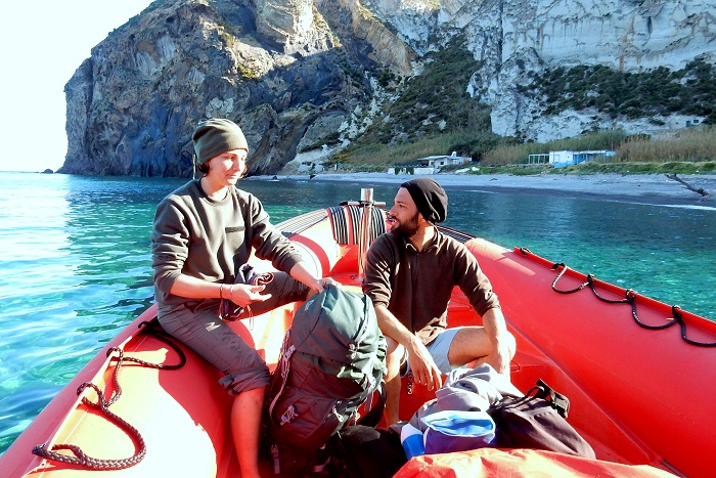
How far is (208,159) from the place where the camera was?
2.02 metres

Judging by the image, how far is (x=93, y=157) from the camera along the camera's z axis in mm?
66062

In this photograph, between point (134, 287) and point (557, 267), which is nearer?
point (557, 267)

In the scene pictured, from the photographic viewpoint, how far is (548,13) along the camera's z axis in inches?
1598

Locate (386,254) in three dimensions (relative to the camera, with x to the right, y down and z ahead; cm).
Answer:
(14, 8, 236)

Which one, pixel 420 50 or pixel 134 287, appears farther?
pixel 420 50

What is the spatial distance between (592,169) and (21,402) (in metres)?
27.2

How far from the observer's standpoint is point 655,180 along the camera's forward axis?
69.3ft

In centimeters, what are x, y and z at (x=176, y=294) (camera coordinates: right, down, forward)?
(-74, 23, 191)

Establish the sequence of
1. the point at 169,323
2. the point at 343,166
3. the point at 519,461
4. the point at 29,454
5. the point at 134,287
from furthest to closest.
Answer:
the point at 343,166
the point at 134,287
the point at 169,323
the point at 29,454
the point at 519,461

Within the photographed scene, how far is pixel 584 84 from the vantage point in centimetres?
3750

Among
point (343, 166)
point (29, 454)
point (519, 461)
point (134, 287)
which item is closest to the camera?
point (519, 461)

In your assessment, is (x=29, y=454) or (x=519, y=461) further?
(x=29, y=454)

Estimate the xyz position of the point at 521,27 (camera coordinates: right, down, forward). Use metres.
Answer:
(14.91, -19.34, 42.72)

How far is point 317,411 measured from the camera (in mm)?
1675

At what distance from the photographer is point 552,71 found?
4062 cm

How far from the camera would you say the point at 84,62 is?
6625 centimetres

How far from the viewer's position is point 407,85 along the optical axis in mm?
62188

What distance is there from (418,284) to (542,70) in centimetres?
4463

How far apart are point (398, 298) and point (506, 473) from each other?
1.41 m

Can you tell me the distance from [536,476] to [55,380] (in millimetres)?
3877

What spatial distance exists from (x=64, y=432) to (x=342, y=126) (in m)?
56.4

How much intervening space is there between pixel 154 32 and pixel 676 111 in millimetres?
56090
